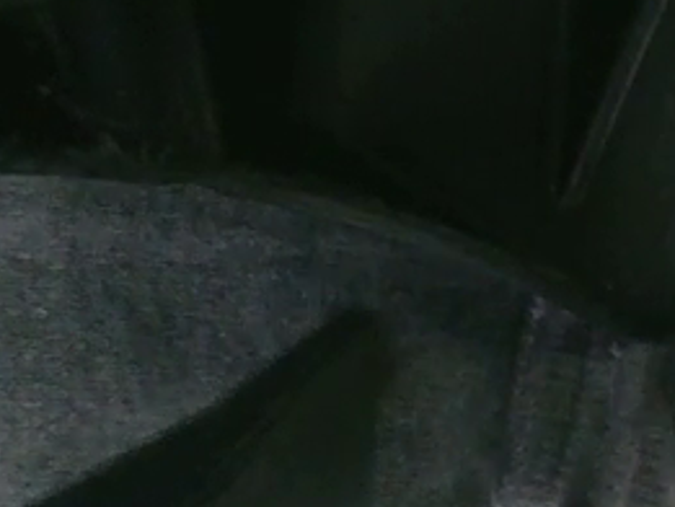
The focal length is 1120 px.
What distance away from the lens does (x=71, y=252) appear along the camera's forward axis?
0.495 ft

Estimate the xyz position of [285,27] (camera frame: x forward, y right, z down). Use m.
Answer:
(0.083, -0.003, -0.016)

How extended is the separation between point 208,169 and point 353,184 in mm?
16

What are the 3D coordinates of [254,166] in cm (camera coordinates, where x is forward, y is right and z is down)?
(8.4, -0.6, -0.6)

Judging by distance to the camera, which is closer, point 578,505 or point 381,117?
point 381,117

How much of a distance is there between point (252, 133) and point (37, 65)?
0.017 m

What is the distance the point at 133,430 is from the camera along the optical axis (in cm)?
16.1

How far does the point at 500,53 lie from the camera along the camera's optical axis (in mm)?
89

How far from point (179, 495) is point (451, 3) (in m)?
0.042

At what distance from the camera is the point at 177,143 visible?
7.6cm

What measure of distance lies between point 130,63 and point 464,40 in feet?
0.093

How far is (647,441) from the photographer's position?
0.153 m

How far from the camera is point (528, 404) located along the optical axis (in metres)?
0.154

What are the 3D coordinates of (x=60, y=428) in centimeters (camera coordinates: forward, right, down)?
(16.1, -3.6, 2.3)

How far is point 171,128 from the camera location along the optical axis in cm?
7.5

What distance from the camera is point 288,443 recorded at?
0.106m

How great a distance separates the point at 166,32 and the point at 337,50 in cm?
1.8

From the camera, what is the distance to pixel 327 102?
8.9 centimetres

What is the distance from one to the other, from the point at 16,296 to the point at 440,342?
55 mm

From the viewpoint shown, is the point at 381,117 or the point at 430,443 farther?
the point at 430,443
